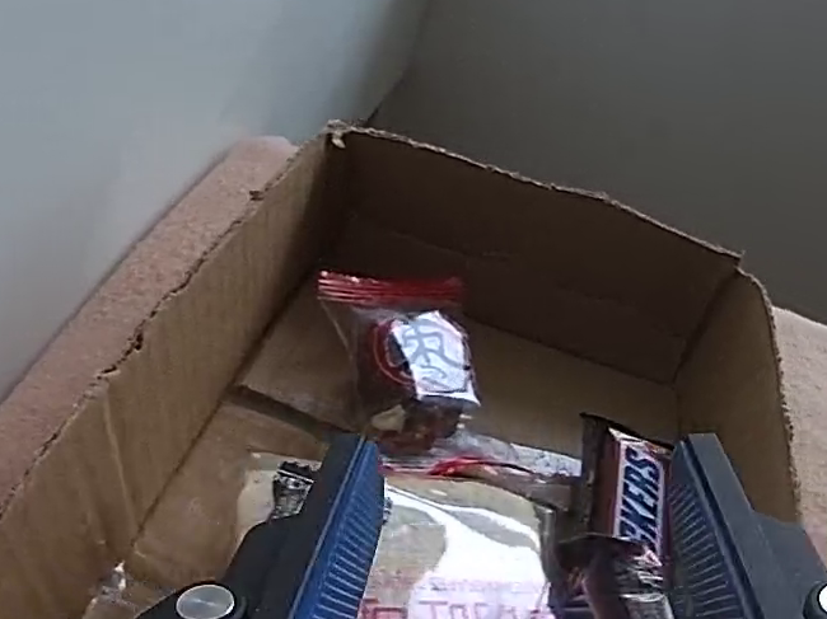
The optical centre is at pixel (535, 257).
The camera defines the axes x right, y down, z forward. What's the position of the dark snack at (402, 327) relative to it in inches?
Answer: (-1.5, 0.9, 9.3)
